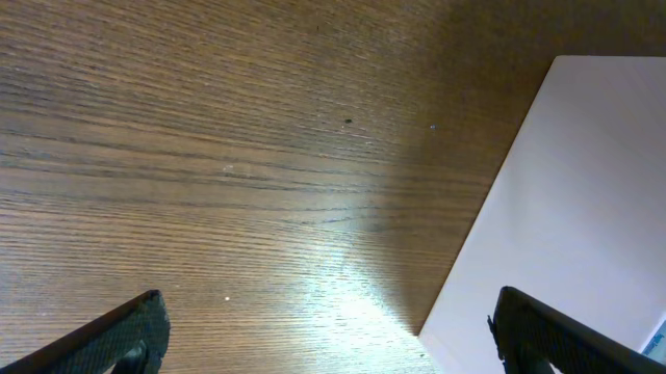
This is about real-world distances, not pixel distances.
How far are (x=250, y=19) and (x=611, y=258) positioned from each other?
0.17m

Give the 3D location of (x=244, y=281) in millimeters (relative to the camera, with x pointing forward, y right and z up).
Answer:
(164, -44, -45)

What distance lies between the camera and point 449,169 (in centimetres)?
18.3

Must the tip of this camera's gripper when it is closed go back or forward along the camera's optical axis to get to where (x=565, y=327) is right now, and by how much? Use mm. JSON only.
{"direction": "back", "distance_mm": 26}

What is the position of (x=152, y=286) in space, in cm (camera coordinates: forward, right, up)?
(14.9, -8.1, -4.4)

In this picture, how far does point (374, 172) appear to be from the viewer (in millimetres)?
167

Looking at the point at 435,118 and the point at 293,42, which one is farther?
the point at 435,118

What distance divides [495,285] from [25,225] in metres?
0.21

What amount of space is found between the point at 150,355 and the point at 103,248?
71 mm

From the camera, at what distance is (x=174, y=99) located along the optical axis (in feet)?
0.41

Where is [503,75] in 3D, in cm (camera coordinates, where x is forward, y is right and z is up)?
(17.3, 8.7, 5.8)

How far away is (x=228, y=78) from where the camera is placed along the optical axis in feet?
0.42

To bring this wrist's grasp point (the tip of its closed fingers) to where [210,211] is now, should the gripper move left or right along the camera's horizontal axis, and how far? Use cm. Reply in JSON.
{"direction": "left", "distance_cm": 5.3}

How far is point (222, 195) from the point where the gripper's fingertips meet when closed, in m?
0.07

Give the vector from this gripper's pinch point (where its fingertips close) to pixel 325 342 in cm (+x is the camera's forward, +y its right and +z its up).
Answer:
(10.2, -0.4, -5.7)

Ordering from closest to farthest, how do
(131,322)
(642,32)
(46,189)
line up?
1. (131,322)
2. (46,189)
3. (642,32)

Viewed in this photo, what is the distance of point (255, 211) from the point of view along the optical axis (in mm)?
153

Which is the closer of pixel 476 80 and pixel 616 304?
pixel 616 304

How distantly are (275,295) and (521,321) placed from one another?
0.398 feet

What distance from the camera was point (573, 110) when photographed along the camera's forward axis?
6.41 inches

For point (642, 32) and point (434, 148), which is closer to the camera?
point (434, 148)

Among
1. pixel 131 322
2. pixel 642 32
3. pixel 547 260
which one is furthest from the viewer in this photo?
pixel 642 32

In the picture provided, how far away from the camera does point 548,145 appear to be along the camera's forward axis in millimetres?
170

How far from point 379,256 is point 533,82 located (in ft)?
0.41

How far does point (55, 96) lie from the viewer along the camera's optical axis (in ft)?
0.37

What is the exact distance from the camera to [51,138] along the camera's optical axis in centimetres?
11.7

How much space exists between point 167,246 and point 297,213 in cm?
5.8
